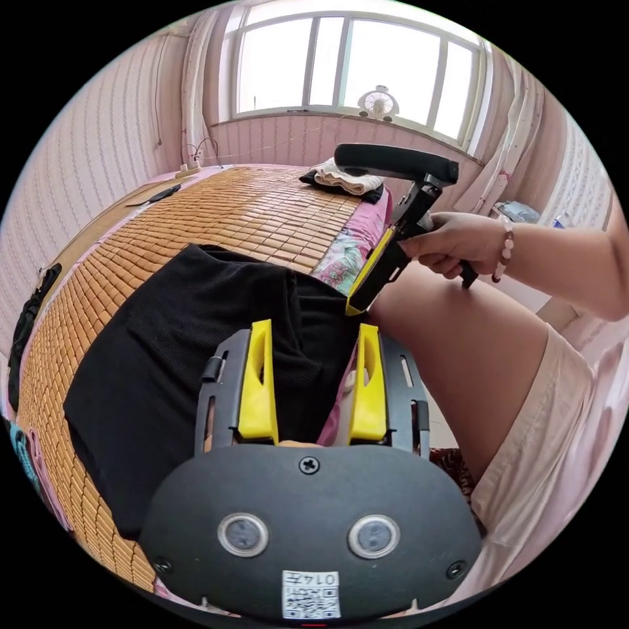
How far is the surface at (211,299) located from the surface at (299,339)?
0.159 m
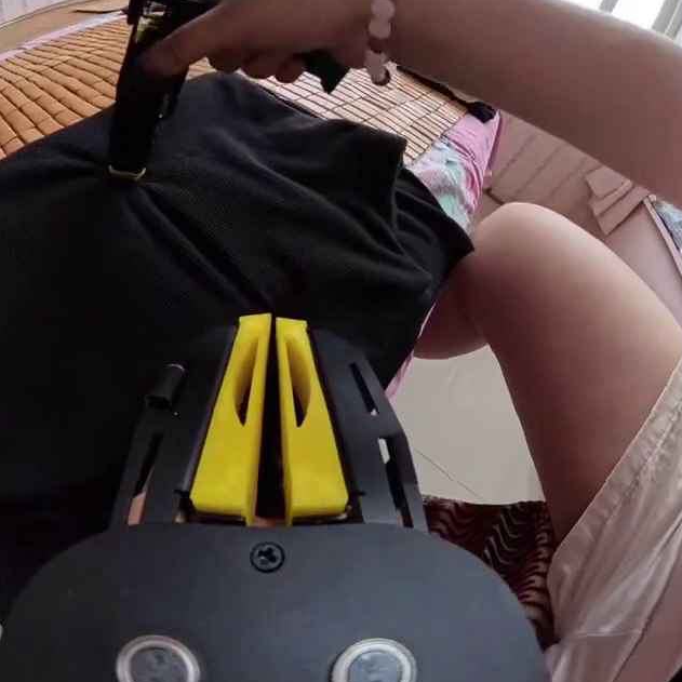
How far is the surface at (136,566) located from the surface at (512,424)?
1.472 m
